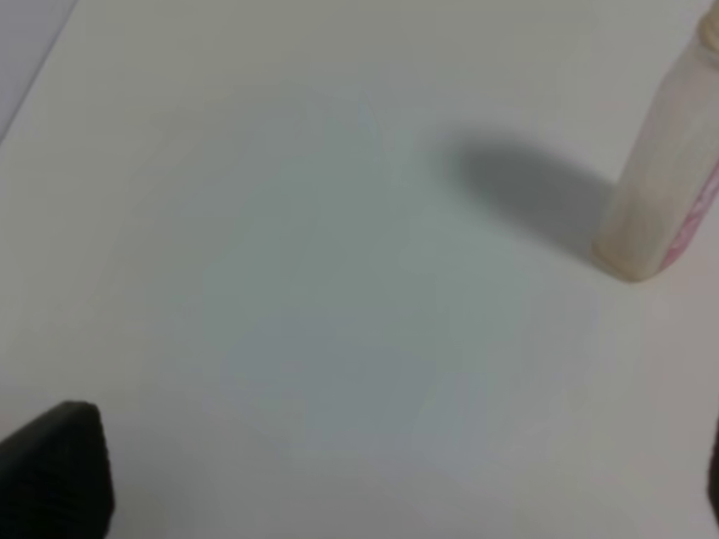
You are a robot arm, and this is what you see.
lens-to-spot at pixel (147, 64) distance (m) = 0.518
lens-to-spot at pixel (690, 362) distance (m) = 0.360
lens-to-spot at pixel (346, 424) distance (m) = 0.339
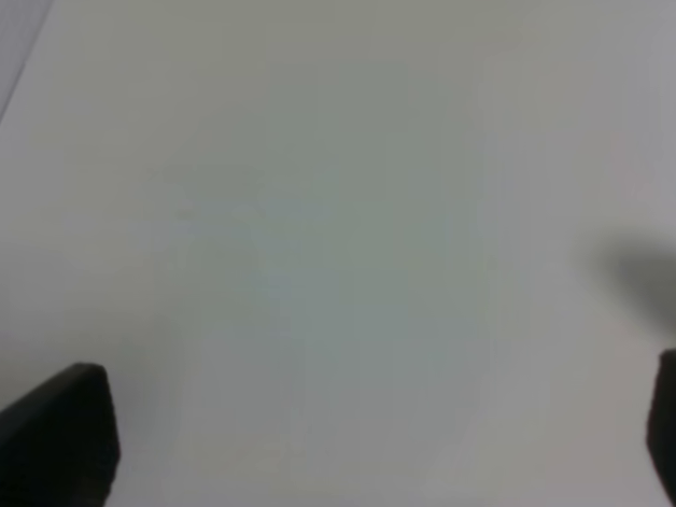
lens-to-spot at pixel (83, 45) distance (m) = 0.514
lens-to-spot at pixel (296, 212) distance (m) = 0.425
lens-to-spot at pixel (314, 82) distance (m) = 0.494
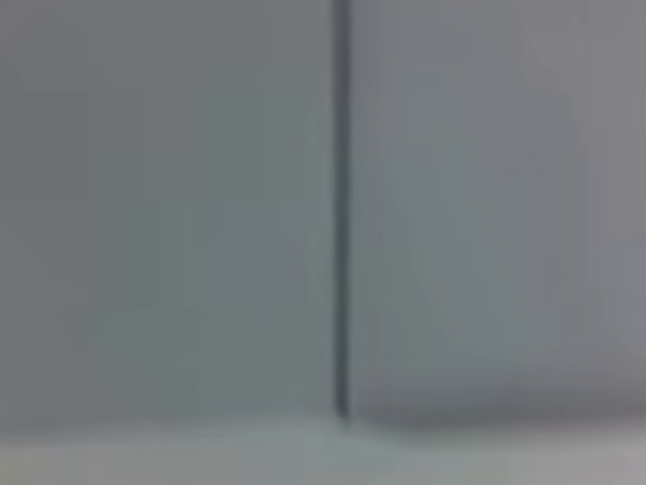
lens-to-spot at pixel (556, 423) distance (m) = 0.570
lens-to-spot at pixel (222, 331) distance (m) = 0.528
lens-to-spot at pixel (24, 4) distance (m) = 0.454
